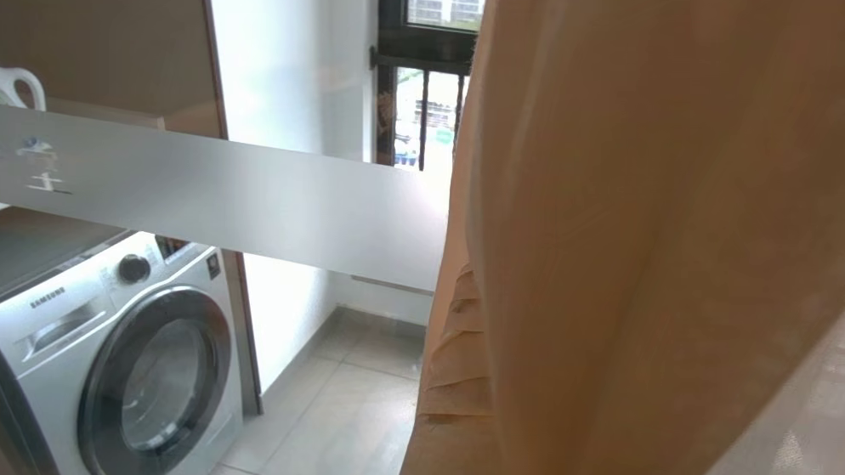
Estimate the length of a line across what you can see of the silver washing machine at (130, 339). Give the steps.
Real size ~ 49.3 cm
Endpoints: (13, 414), (224, 279)
Size in the image = sqrt((224 - 13)**2 + (414 - 279)**2) = 250 px
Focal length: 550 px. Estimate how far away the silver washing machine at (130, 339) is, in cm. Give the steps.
Depth = focal length * real size / size in the image = 550 * 49.3 / 250 = 108.5 cm
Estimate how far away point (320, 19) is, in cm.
142.5
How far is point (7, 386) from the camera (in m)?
0.897
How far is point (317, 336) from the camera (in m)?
1.909
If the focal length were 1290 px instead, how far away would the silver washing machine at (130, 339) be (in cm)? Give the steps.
Depth = focal length * real size / size in the image = 1290 * 49.3 / 250 = 254.4 cm
